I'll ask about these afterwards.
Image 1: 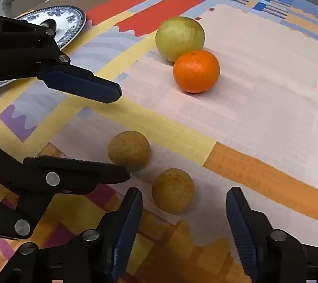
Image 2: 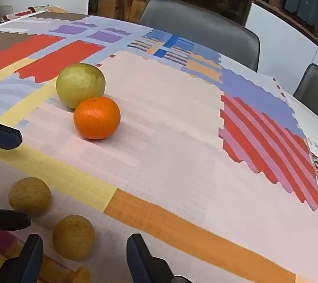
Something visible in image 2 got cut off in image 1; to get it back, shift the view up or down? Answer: up
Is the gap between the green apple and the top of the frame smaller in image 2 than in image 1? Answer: no
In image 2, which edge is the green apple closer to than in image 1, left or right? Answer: left
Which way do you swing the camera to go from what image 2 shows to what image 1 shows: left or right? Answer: left
